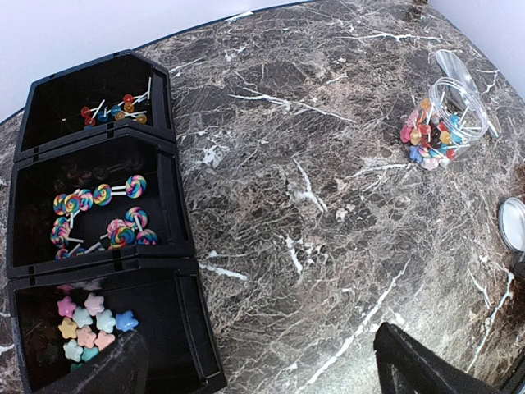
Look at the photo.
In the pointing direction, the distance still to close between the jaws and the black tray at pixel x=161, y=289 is 13.7 cm.
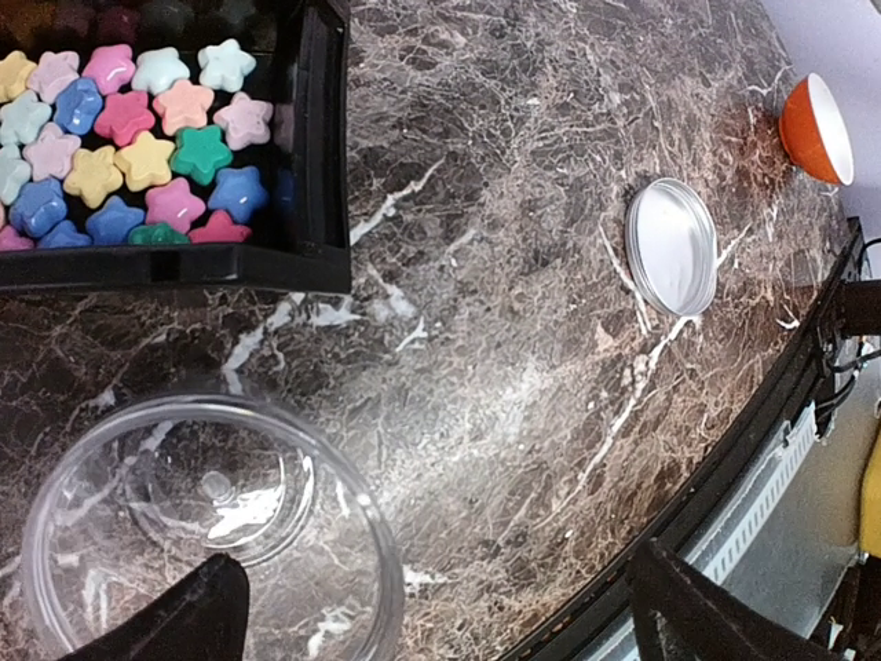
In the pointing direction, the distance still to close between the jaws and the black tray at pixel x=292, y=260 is 5.7 cm.
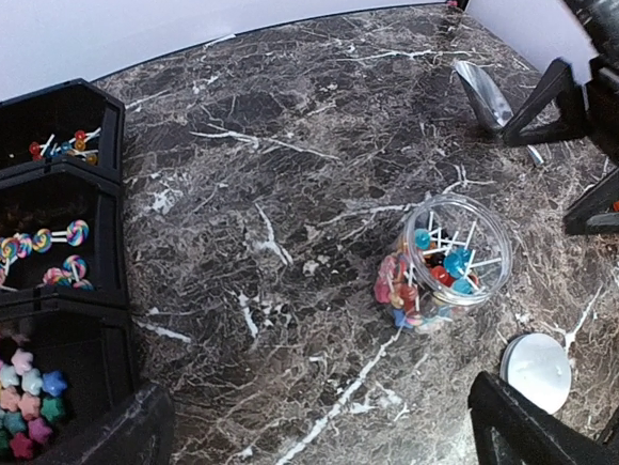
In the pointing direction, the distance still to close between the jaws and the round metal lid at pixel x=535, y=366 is 13.7 cm.
